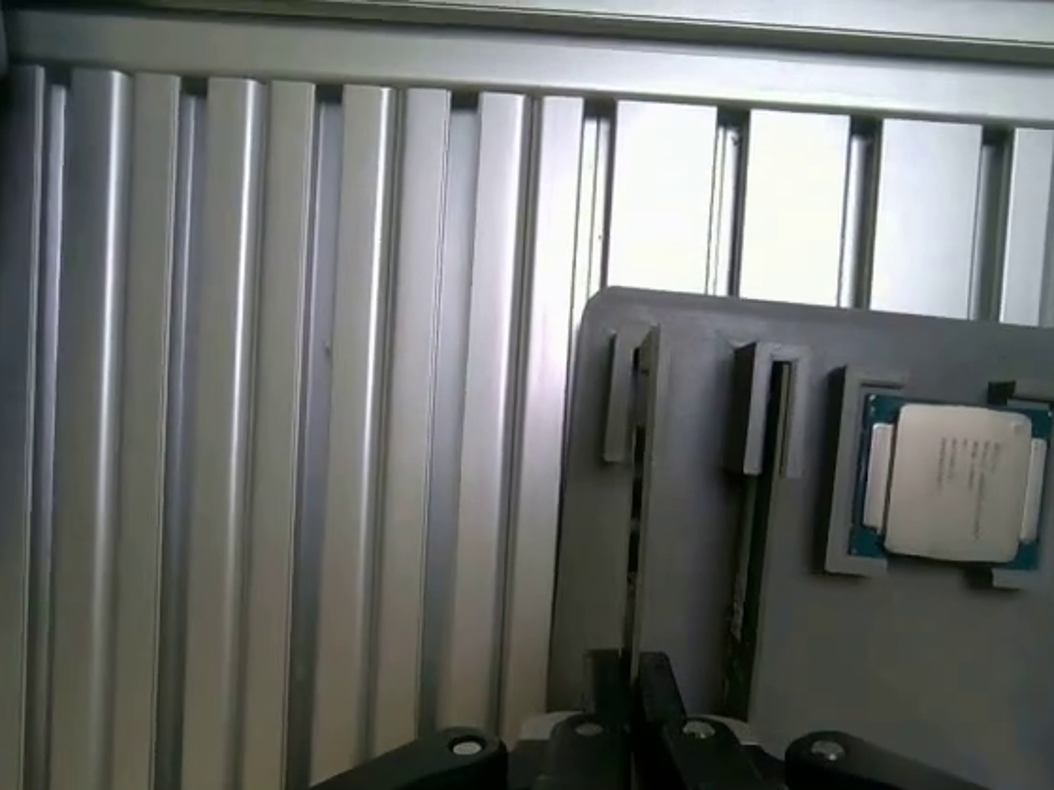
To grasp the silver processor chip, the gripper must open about 3.8cm.
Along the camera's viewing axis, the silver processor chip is 20.0cm out.
